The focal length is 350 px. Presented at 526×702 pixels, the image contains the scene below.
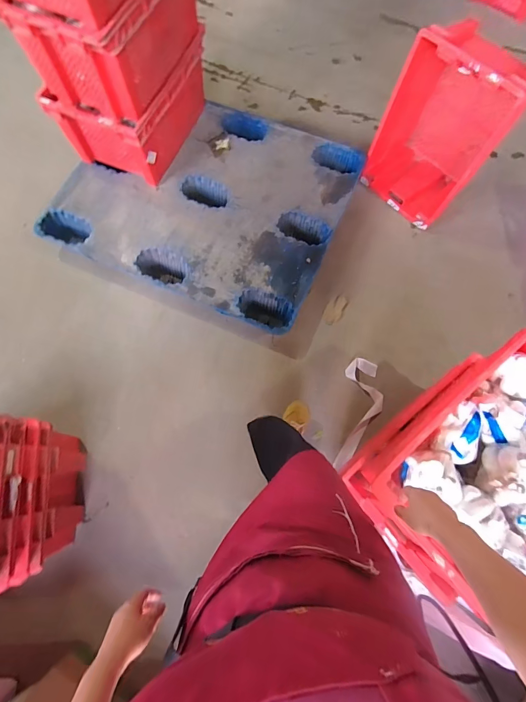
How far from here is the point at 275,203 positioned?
1.580 metres

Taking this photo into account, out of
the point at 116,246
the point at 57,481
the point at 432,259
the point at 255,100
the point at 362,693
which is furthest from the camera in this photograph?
the point at 255,100

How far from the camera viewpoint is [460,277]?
170.2 cm

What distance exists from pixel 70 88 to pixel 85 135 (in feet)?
0.724

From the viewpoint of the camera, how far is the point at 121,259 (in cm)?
147.9

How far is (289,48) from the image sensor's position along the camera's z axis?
2079mm

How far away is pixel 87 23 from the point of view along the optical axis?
1.006 metres

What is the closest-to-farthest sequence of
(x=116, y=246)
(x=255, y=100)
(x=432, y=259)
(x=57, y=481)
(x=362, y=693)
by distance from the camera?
(x=362, y=693) → (x=57, y=481) → (x=116, y=246) → (x=432, y=259) → (x=255, y=100)

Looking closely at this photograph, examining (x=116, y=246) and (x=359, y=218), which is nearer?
(x=116, y=246)

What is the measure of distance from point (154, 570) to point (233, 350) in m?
0.859

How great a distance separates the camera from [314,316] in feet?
5.107

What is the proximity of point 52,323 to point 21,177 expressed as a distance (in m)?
0.874

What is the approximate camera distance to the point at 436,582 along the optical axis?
948 mm

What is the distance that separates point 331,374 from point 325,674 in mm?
1299

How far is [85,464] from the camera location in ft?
4.501

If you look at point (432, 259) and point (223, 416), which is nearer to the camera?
point (223, 416)

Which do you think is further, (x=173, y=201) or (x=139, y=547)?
(x=173, y=201)

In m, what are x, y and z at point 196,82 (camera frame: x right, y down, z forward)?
(-0.286, -1.150, 1.510)

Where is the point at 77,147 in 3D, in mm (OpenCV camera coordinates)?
(-815, -895, 1551)

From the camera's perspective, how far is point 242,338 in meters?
1.506

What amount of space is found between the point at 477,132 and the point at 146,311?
165.3cm

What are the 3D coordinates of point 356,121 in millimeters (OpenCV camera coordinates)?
(487, -1195, 1835)

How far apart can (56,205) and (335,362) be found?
141.9 centimetres
